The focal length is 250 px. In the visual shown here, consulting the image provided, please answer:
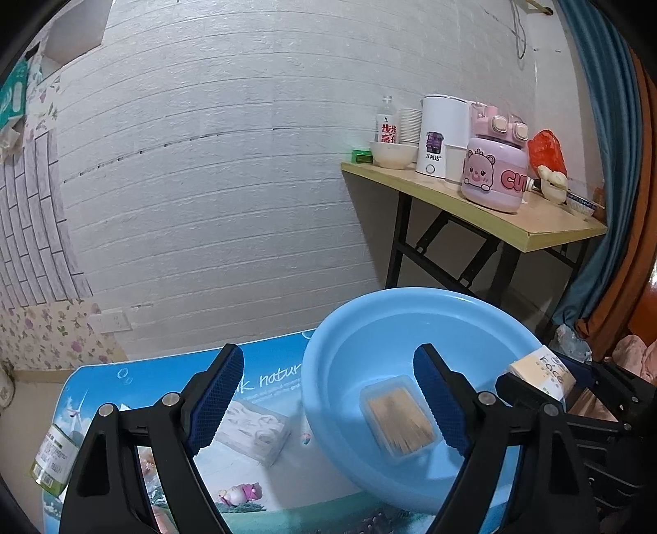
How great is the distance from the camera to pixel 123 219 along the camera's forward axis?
0.539m

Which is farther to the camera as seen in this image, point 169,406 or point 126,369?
point 126,369

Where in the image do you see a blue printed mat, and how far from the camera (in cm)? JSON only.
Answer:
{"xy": [164, 381], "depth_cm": 26.7}

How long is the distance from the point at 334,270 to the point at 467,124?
63.0 cm

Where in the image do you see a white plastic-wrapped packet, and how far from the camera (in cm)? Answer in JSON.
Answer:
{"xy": [255, 431], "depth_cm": 20.8}

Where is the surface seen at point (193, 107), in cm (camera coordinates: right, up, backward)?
(-34.7, 44.4, -47.4)

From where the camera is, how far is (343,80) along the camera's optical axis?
1.843 feet

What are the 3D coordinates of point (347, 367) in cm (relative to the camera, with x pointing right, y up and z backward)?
(2.1, -9.4, -25.4)

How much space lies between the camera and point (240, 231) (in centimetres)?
69.9

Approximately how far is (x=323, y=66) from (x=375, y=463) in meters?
0.838

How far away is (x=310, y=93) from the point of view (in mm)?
560

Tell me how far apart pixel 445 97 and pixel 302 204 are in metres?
0.502

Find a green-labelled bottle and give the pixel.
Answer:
[53,455]

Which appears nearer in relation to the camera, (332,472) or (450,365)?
(332,472)

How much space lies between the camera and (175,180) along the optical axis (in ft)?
1.832

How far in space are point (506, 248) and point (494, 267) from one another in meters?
1.072

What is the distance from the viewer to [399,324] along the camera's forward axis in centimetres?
29.6

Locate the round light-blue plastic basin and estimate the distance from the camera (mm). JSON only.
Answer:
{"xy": [341, 361], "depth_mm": 246}

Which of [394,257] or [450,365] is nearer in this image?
[450,365]

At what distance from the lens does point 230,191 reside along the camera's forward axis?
633mm

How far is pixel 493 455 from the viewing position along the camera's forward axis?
1.77 inches
